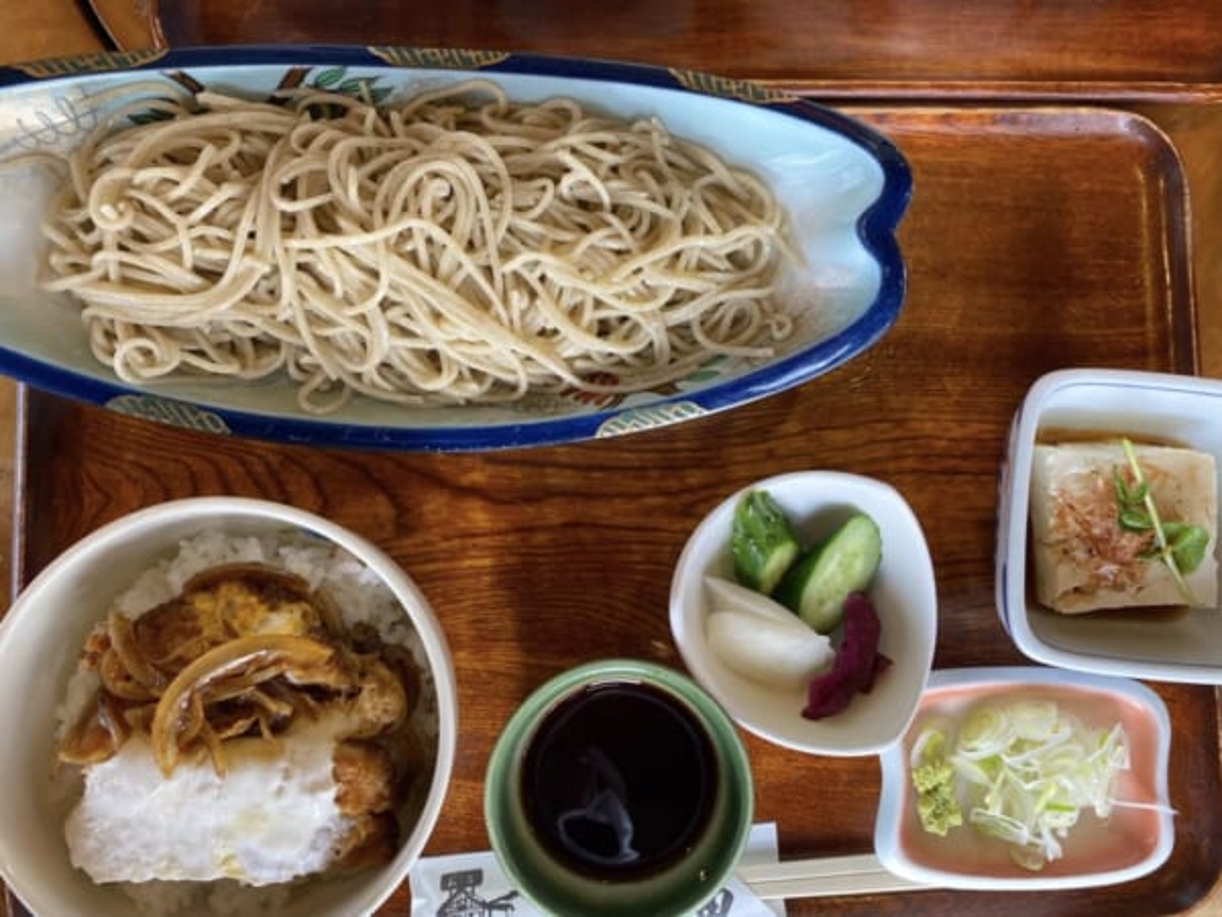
the sliced onion at column 233, row 665 physical width = 14 mm
sensor-to-shredded leek distance = 528 mm
width across the shredded leek = 65 mm
the sliced onion at column 233, row 665 long side = 54 mm
the chopstick at column 823, row 877 camera distance = 526 mm
real length of the soba noodle = 240 mm
